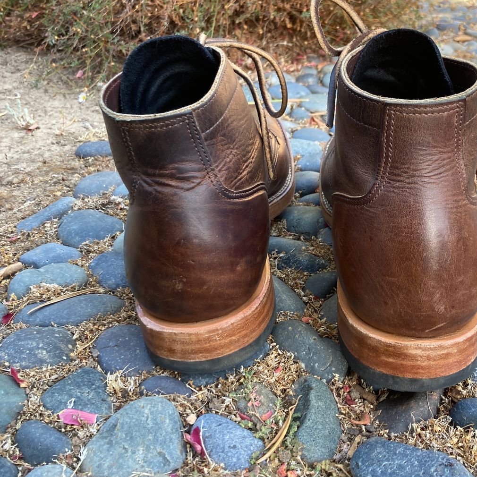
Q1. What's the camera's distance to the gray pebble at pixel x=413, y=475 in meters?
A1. about 0.428 m

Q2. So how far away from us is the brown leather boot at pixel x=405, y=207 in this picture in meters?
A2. about 0.446 m

